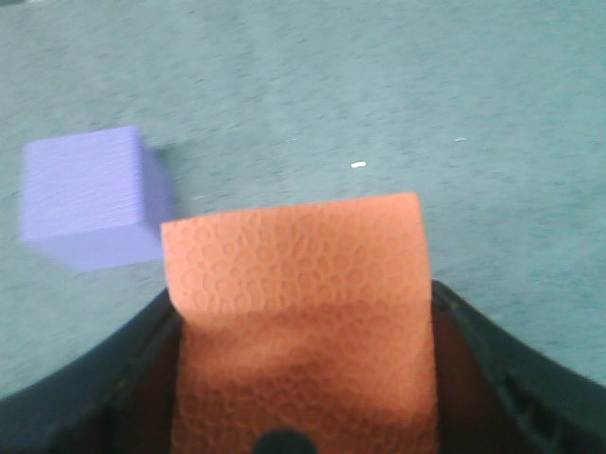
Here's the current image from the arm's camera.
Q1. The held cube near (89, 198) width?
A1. approx. 0.087 meters

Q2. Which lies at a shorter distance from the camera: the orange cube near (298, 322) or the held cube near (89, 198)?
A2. the orange cube

